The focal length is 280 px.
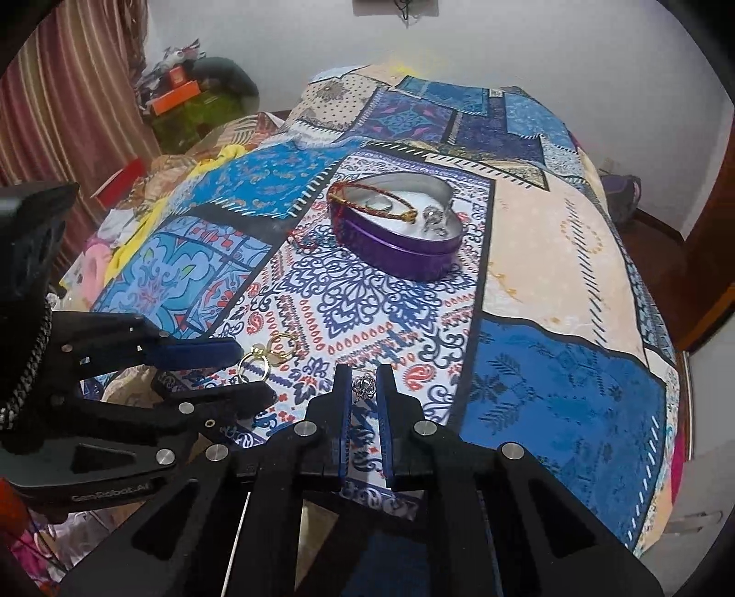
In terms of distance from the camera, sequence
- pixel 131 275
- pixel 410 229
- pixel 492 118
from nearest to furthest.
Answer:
pixel 410 229
pixel 131 275
pixel 492 118

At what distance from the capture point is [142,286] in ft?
0.721

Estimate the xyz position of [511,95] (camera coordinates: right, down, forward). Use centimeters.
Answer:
(41.8, -56.8, 53.2)

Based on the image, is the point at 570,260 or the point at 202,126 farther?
the point at 202,126

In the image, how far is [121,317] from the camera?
130 millimetres

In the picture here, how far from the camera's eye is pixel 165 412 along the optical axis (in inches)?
3.50

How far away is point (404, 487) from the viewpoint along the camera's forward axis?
2.58 inches

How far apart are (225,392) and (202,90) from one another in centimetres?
176.5

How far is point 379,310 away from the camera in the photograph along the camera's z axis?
173mm

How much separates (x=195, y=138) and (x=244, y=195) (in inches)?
57.09

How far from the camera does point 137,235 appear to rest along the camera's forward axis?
0.414m

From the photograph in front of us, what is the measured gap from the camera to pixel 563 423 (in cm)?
10.6

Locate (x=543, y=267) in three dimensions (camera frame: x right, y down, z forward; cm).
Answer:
(15.4, -3.0, 19.9)

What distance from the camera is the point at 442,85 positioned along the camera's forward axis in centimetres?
64.0

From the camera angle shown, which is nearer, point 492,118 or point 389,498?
point 389,498

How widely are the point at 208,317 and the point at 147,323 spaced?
58 millimetres

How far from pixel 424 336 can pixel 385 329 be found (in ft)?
0.074

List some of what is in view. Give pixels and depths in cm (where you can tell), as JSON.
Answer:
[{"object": "striped curtain", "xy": [69, 115]}, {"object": "red-gold bracelet", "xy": [372, 204]}, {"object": "purple heart-shaped tin", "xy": [397, 232], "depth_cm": 17.1}]
